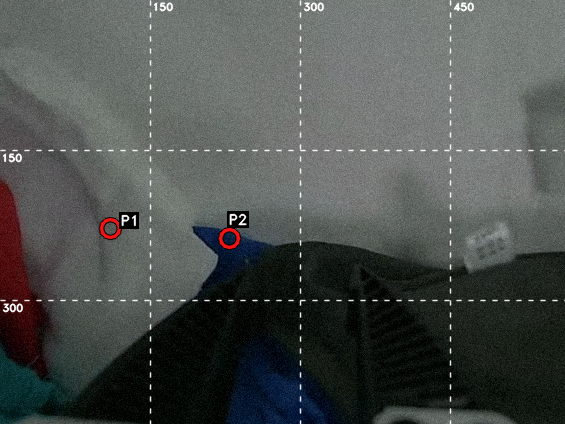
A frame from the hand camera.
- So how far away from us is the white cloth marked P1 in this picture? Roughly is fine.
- 172 millimeters
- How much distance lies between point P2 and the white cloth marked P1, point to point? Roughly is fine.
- 44 millimeters
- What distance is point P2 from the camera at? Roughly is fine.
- 186 millimeters
